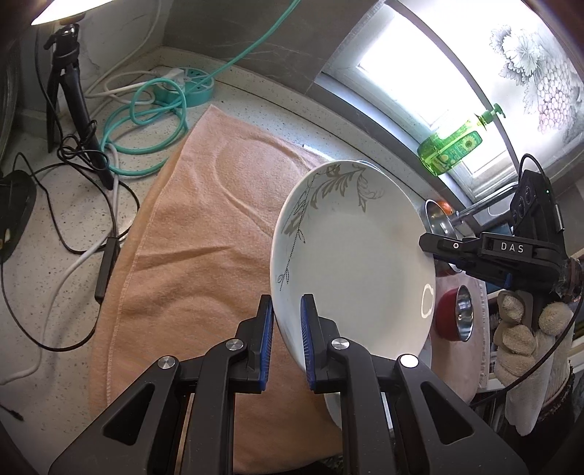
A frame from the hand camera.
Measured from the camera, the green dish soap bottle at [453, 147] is 400 millimeters away.
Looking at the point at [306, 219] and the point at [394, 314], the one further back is the point at [394, 314].
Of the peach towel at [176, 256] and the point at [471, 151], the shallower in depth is the peach towel at [176, 256].
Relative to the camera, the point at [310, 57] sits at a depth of 327 millimeters.
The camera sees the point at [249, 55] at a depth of 334 millimeters.
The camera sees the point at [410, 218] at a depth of 197 millimeters.
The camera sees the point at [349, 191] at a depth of 178 millimeters.
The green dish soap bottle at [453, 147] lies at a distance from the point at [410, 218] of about 407 millimeters.
